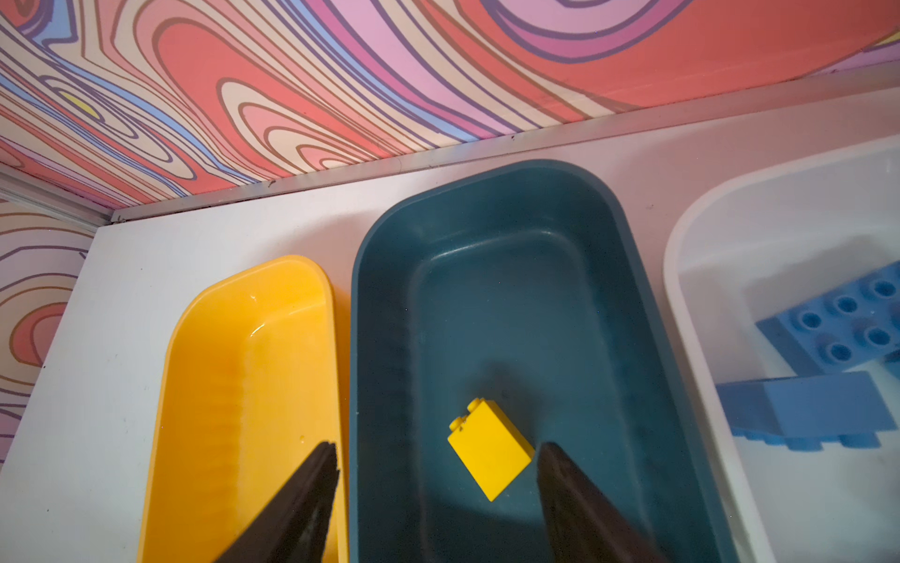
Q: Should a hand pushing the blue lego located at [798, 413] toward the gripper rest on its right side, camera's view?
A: Yes
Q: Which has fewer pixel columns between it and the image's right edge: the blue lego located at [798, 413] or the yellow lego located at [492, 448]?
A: The blue lego
